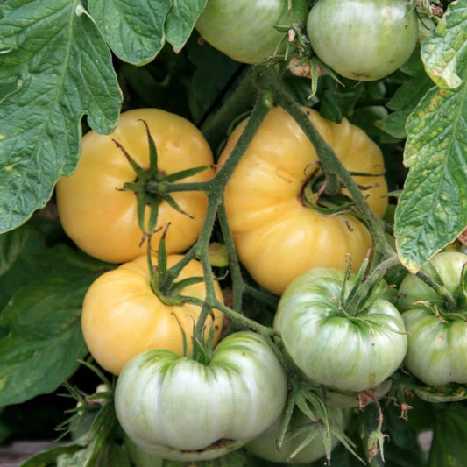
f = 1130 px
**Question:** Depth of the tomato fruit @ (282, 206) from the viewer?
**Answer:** 605 millimetres

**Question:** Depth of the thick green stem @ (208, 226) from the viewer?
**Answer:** 584 millimetres

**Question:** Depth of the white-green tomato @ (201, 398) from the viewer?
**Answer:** 514 millimetres

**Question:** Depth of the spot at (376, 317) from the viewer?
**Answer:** 511 millimetres

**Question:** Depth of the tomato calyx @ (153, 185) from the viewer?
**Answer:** 600 millimetres

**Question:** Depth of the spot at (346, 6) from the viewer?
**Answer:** 506 millimetres

